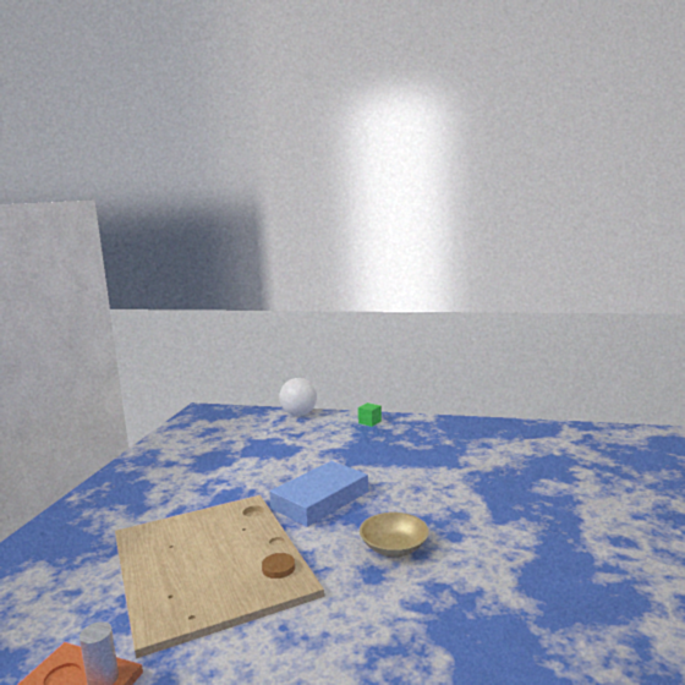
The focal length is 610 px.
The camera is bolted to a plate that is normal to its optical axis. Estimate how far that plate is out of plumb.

14 degrees.

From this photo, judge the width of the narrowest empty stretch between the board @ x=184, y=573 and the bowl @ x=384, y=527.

6.5 centimeters.

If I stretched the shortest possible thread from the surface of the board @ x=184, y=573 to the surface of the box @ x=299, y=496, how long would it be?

0.5 centimeters.

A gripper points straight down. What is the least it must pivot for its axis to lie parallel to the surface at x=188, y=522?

90 degrees.

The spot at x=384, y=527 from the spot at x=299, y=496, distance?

11.4 centimeters.

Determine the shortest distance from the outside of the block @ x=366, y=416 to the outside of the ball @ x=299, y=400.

8.3 centimeters.

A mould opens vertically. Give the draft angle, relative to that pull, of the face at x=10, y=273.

0 degrees.

